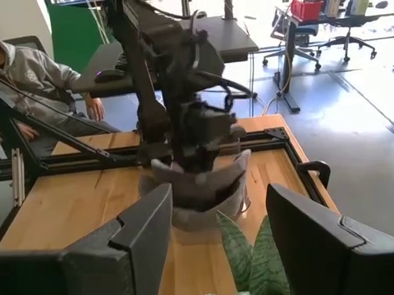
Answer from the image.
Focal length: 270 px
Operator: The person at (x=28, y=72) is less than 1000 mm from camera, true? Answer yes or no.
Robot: no
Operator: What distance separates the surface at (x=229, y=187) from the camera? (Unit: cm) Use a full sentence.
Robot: The surface at (x=229, y=187) sits 43.2 cm from the camera.
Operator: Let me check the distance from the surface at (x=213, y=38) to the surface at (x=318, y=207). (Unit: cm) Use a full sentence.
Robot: The distance of the surface at (x=213, y=38) from the surface at (x=318, y=207) is about 130.4 cm.
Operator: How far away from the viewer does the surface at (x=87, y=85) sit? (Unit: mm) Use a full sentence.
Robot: The camera is separated from the surface at (x=87, y=85) by 1210 mm.
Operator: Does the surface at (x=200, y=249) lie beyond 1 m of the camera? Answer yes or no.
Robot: no
